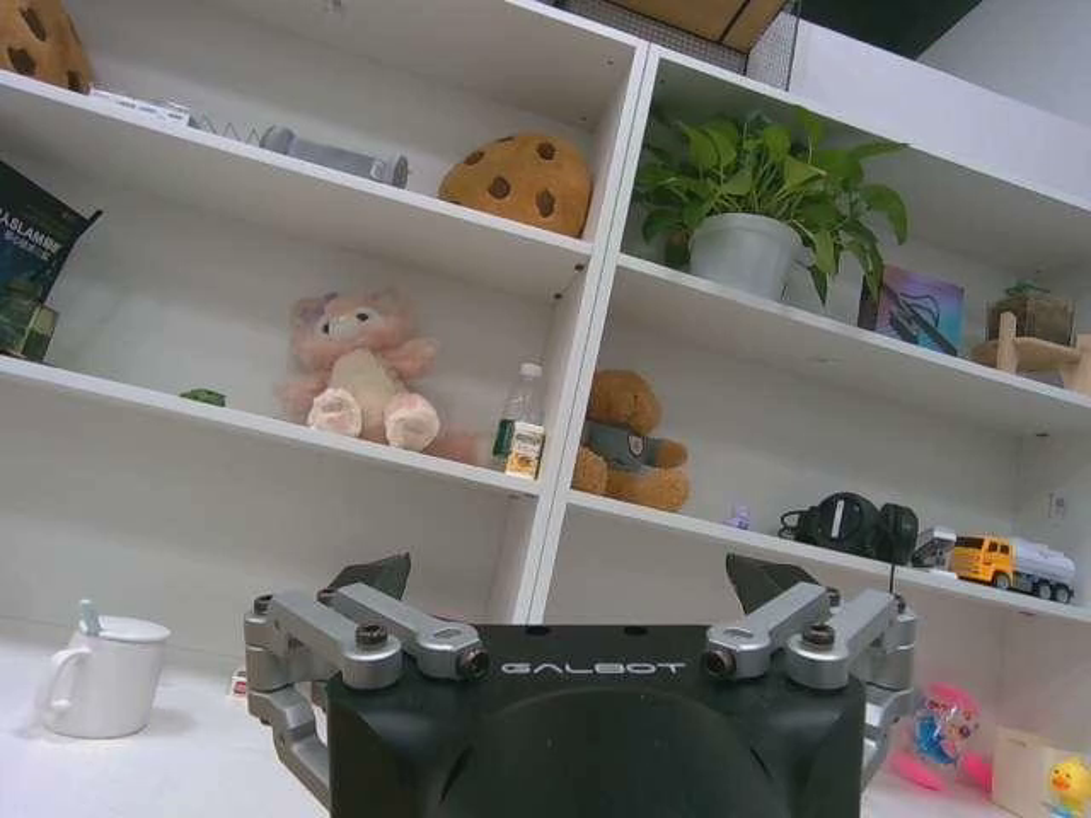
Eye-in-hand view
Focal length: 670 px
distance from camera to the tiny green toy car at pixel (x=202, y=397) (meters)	0.88
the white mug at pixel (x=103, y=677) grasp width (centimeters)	10
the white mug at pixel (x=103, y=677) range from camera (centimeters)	63
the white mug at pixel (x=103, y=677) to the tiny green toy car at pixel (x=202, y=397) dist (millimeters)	367
